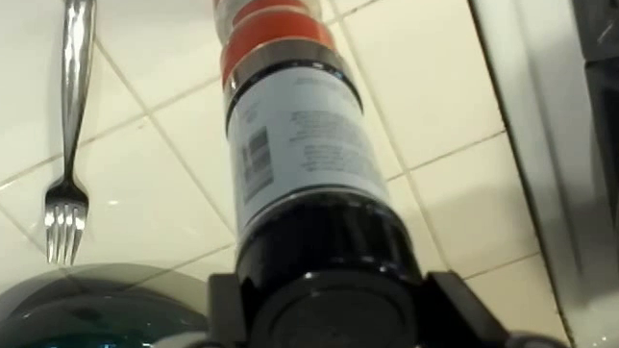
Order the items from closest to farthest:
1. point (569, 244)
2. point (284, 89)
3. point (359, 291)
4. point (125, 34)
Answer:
point (359, 291)
point (284, 89)
point (125, 34)
point (569, 244)

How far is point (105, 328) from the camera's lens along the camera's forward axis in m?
0.410

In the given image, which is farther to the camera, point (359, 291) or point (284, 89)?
point (284, 89)

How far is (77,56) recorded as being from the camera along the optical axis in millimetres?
344

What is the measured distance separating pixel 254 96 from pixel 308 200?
0.055 metres

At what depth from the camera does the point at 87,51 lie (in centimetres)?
34.6

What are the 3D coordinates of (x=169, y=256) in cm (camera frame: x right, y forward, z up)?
(-8.9, 44.1, -5.2)

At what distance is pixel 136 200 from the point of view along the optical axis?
1.346 ft

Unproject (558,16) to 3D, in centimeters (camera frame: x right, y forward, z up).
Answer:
(12.4, 38.6, 7.8)

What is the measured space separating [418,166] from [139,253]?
0.585 feet

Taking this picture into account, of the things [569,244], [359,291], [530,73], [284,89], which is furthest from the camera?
[569,244]

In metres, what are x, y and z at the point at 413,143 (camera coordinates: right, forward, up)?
(0.058, 0.415, 0.017)

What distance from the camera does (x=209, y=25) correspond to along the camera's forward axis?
35.1 centimetres

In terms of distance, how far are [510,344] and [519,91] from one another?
0.298 metres

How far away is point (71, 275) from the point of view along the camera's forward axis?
1.444ft

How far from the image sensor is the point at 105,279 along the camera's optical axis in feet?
1.462

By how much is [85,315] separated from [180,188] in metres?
0.099

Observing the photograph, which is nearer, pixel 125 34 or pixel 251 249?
pixel 251 249

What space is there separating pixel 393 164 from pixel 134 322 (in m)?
0.183

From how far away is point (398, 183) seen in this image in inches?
16.99

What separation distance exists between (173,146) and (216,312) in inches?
10.29

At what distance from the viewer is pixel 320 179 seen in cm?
17.1

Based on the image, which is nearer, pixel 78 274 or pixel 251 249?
pixel 251 249
